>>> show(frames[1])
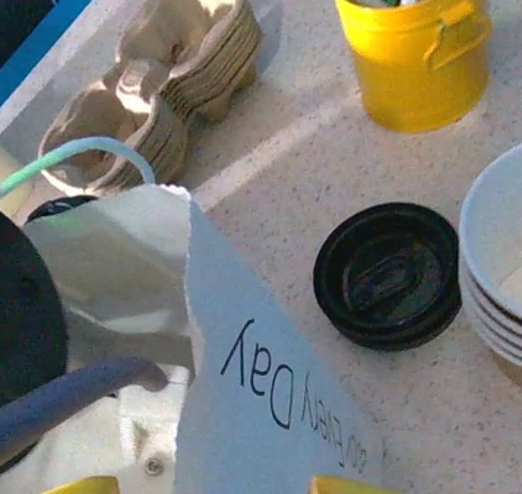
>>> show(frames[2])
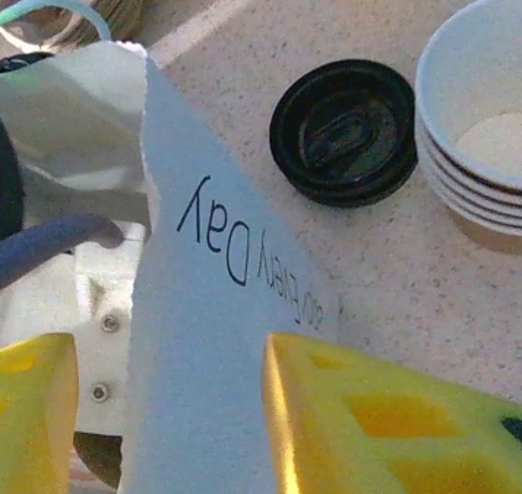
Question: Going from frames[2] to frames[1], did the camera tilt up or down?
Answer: Up

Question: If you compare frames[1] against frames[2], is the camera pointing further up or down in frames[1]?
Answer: Up

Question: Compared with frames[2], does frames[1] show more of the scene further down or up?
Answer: Up

